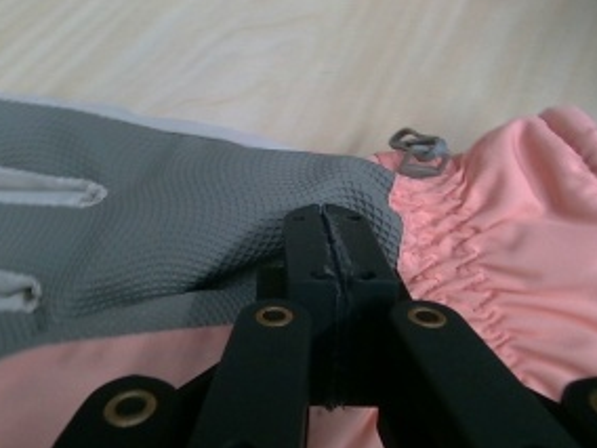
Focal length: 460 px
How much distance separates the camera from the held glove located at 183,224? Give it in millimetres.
118 mm
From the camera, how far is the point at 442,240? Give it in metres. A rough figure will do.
0.15 m
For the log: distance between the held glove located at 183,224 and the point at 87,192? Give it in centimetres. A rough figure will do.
3 cm
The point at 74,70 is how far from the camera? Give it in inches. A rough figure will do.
6 in
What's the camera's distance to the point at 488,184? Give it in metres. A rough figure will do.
0.15 m
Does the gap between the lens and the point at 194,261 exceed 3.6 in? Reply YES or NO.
YES
